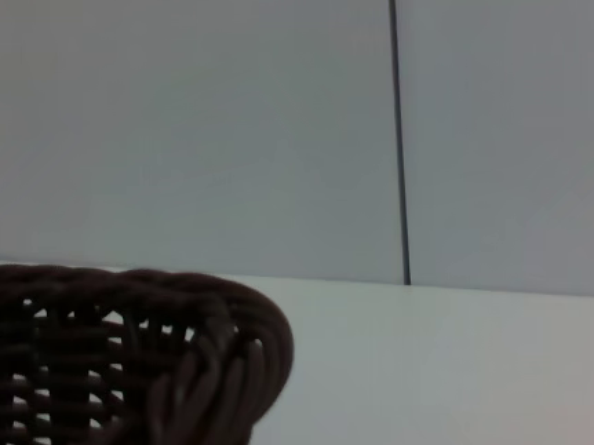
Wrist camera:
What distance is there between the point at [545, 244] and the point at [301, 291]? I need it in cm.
My estimate is 17.6 cm.

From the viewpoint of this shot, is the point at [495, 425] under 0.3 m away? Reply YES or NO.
NO

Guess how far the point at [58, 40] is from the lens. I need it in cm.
I'd say 61.1 cm.

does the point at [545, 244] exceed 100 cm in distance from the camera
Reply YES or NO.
NO

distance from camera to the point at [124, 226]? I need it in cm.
The depth is 65.9 cm.

